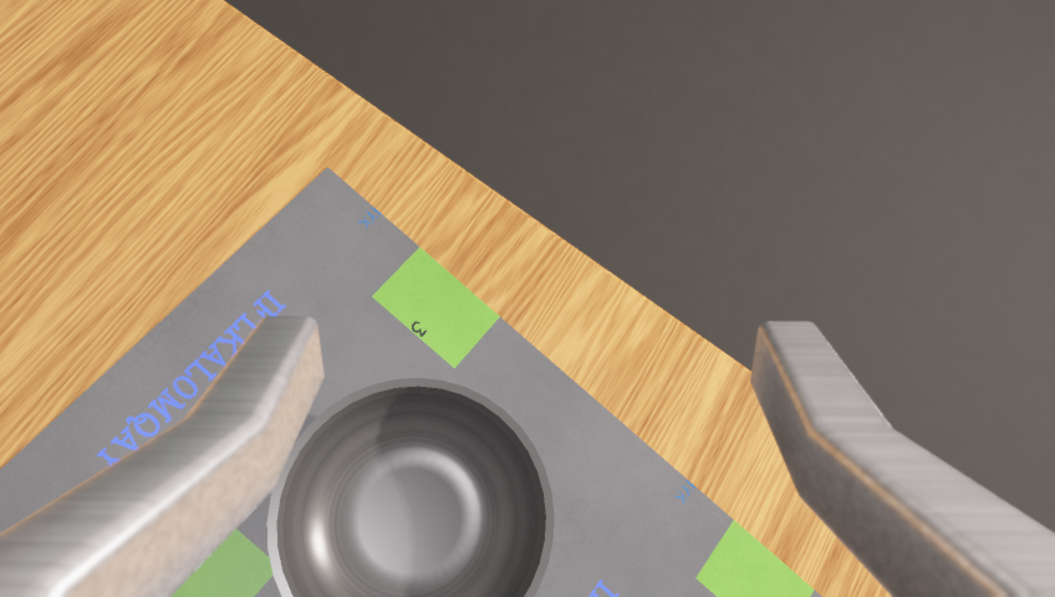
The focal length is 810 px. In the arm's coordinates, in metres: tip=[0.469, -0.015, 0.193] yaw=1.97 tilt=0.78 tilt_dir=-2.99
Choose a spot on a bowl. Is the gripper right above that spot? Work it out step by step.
Bowl: at (412, 499)
Where the gripper would land, going straight down: (425, 448)
Gap right in the image ≈ -0.005 m
Gap up in the image ≈ -0.019 m
Image right, in the arm's axes = (cos(yaw), sin(yaw)) = (cos(1.97), sin(1.97)) = (-0.389, 0.921)
Image up, in the arm's axes = (-sin(yaw), cos(yaw)) = (-0.921, -0.389)
Move = gap right × image right + gap up × image up = -0.005 × (-0.389, 0.921) + (-0.019) × (-0.921, -0.389) = (0.019, 0.003) m
New position = tip + move = (0.469, -0.015) + (0.019, 0.003) = (0.488, -0.012) m
Length of the move = √(0.019² + 0.003²) = 0.019 m
Lined up (within 0.02 m)? 0.019 < 0.02, so yes
